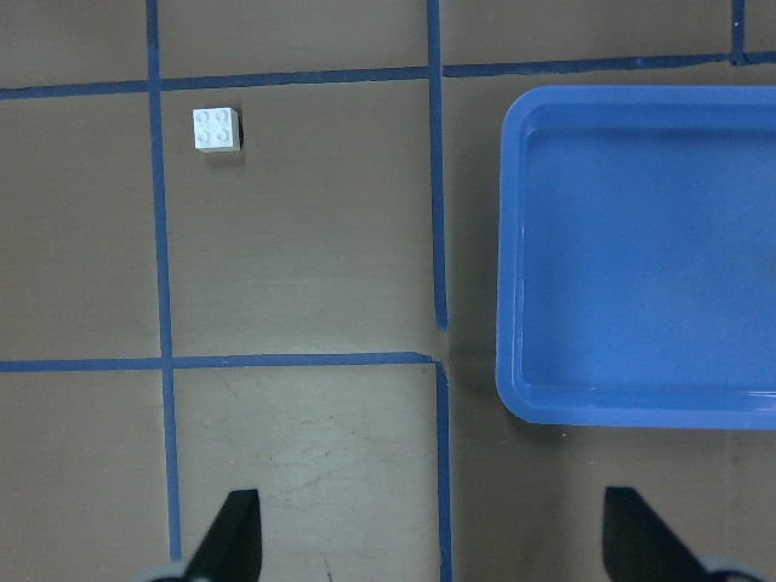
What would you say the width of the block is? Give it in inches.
1.5 inches
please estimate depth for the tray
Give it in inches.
18.3 inches
